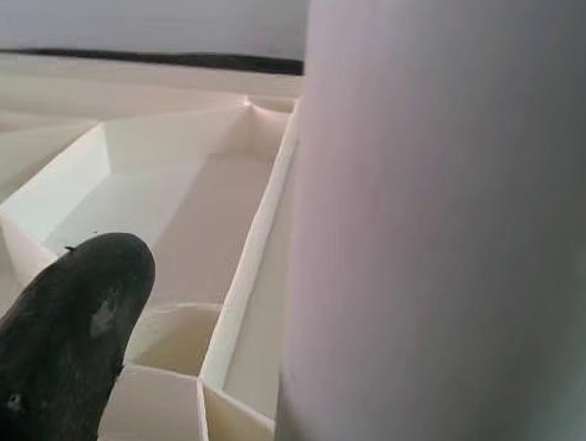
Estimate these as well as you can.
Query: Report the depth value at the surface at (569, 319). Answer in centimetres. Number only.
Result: 4.1
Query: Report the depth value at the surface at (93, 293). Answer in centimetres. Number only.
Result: 7.3
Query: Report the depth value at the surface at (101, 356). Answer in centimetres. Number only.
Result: 7.1
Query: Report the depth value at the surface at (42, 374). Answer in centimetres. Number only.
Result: 6.1
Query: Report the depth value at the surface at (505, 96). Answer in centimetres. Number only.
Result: 3.5
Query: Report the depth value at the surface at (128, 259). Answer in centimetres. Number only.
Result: 8.0
